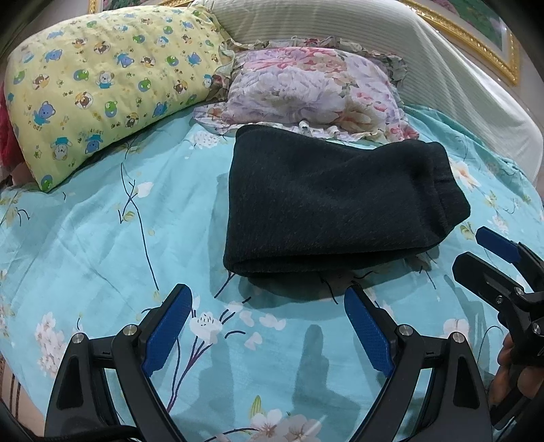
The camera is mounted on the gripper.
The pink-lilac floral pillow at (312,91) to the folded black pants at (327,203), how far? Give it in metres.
0.302 meters
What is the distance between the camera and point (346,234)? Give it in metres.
0.122 meters
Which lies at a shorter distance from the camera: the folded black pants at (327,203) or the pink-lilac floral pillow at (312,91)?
The folded black pants
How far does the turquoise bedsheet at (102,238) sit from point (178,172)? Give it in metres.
0.128 meters
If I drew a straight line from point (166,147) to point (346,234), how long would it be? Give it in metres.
0.300 meters
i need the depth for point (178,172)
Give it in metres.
0.247 meters
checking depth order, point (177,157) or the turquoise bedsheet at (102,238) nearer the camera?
The turquoise bedsheet at (102,238)
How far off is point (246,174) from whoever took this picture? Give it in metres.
0.156 meters
